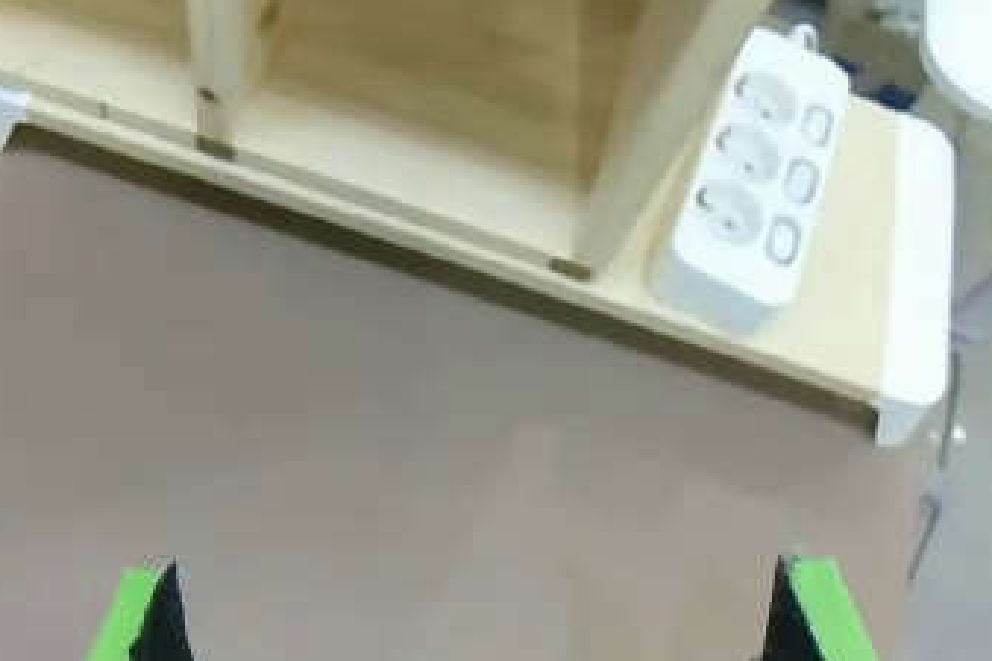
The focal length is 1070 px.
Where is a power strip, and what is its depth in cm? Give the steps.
Position in the image: (758, 171)
Opposite edges: (700, 160), (817, 208)
Apparent size = sqrt((817 - 700)^2 + (208 - 160)^2) = 126 px
Actual size: about 6.8 cm
Distance from the camera = focal length * actual size / apparent size = 1070 * 6.8 / 126 = 57.7 cm
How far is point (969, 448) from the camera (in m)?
1.632
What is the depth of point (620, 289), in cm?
53.7
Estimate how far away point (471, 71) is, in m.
0.561
